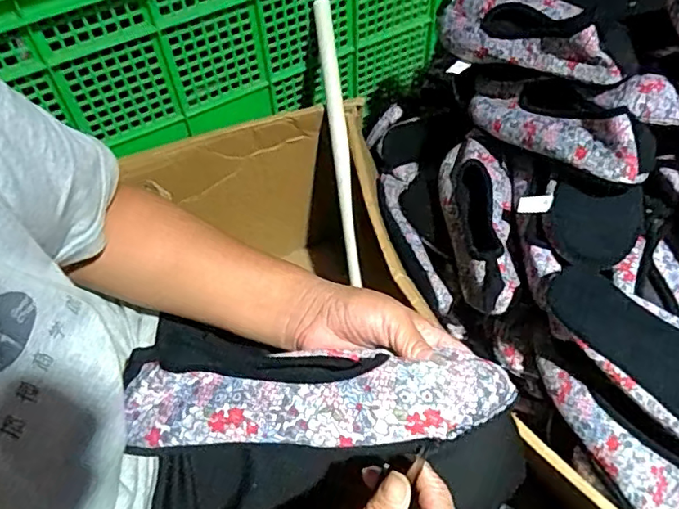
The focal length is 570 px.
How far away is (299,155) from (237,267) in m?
0.46

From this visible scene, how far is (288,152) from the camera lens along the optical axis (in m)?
0.86

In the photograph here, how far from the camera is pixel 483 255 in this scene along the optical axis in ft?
1.93

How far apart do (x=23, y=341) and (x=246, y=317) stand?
0.548 feet

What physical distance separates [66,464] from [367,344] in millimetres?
205

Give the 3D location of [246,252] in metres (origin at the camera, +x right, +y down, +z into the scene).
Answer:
(-0.074, -0.002, 0.451)

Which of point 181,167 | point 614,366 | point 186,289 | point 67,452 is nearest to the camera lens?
point 67,452

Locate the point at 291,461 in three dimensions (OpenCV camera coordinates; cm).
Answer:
(-3.7, 16.2, 44.4)

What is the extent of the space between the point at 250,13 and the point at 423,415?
2.081ft

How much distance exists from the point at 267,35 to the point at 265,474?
61.4cm

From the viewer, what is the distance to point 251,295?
17.20 inches

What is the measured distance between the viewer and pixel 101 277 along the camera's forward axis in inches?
17.75

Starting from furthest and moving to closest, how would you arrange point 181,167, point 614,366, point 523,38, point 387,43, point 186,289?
point 387,43
point 181,167
point 523,38
point 614,366
point 186,289

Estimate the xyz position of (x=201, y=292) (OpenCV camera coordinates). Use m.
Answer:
(-0.108, 0.030, 0.443)

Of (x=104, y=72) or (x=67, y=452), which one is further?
(x=104, y=72)

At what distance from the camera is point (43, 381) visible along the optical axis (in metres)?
0.31

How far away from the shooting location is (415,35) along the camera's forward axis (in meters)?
0.97

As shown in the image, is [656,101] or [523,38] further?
[523,38]

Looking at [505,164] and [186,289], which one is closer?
[186,289]

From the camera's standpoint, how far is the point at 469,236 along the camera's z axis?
645 mm

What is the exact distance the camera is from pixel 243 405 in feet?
1.16

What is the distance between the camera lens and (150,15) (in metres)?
0.71
